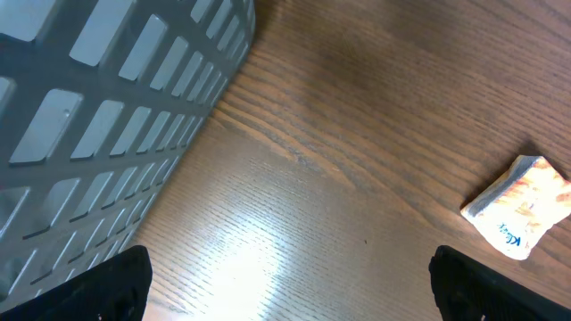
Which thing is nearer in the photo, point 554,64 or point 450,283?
point 450,283

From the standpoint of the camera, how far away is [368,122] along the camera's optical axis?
0.269m

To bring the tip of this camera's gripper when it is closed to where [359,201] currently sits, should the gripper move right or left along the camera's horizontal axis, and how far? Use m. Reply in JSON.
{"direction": "right", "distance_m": 0.069}

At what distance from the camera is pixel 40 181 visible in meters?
0.101

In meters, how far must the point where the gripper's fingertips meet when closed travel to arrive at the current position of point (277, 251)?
0.193

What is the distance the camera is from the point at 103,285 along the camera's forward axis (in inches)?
2.93

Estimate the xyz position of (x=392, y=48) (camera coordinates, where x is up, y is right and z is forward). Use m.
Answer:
(0.104, 0.096, 0.265)

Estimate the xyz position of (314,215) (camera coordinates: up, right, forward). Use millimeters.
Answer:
(-52, 25, 277)

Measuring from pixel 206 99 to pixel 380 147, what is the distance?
0.523ft

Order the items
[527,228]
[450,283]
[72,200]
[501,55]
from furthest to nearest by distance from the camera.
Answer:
[501,55]
[527,228]
[72,200]
[450,283]

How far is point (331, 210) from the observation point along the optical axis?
27.5cm

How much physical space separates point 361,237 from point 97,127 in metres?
0.232

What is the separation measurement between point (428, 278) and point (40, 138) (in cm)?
29.9

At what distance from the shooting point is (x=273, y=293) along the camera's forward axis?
0.926 feet

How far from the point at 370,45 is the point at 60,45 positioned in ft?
0.810

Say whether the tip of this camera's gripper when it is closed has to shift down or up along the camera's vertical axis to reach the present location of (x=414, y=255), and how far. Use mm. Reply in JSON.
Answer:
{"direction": "down", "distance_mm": 54}

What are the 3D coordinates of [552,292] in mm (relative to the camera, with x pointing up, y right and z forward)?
(-118, 238, 259)

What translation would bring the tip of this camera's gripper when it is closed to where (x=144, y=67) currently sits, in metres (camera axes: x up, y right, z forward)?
(0.072, -0.058, 0.023)

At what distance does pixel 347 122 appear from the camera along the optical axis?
27.1cm

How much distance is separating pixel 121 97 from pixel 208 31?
0.061m

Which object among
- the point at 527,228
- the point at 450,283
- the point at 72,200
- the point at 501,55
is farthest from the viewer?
the point at 501,55

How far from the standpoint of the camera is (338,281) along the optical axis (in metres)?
0.276

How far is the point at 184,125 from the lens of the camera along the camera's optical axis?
204 millimetres

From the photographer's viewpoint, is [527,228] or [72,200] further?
[527,228]

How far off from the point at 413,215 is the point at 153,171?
226 millimetres

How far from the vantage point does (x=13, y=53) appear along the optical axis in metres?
0.068
